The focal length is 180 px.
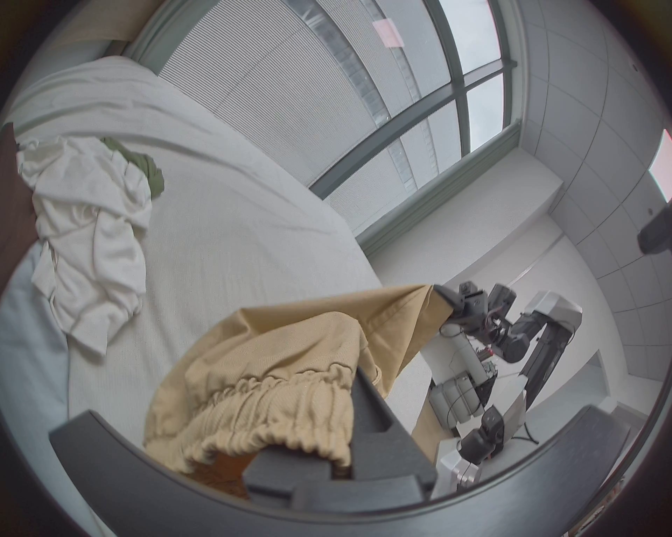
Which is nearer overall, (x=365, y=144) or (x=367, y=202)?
(x=365, y=144)

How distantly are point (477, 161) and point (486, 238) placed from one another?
0.885 m

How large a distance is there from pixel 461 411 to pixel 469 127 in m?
3.217

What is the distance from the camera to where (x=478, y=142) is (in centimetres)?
150.2

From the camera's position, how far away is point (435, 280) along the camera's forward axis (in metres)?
1.828

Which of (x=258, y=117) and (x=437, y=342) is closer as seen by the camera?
(x=258, y=117)

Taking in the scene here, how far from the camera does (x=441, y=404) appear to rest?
5.631ft

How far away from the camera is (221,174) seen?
0.416 meters

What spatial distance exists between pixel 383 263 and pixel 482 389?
2008 millimetres

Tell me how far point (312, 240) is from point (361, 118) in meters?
1.115

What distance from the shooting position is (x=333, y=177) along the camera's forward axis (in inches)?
52.84

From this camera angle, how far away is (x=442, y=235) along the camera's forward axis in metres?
1.873

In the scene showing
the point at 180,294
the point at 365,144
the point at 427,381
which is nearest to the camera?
the point at 180,294

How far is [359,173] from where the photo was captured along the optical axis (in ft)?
4.575

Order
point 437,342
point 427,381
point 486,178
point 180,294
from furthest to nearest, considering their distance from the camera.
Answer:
point 437,342 > point 486,178 > point 427,381 > point 180,294

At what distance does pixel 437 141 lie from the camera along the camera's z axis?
1.356 meters

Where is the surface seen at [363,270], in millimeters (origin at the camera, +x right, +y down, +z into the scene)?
(162, 12, 1038)

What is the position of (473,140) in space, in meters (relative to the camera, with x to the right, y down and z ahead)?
(1.572, -1.463, 1.476)

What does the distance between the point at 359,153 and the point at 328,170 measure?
281 millimetres

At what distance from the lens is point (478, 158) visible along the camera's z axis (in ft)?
4.941

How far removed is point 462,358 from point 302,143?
3.004 metres

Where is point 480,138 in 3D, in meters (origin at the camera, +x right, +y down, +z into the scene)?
(1.683, -1.514, 1.463)

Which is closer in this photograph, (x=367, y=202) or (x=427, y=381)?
(x=427, y=381)
